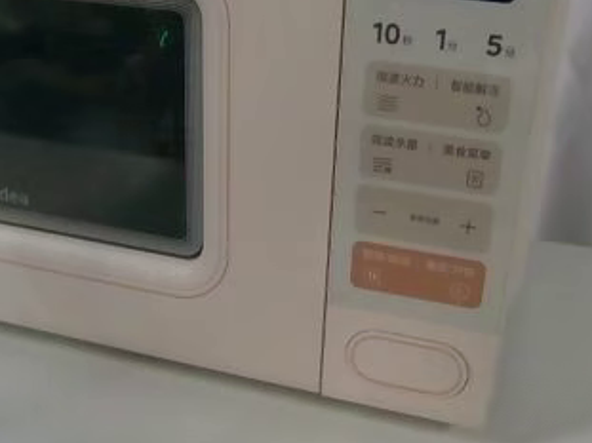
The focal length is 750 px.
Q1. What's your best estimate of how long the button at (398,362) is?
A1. 5.6 centimeters

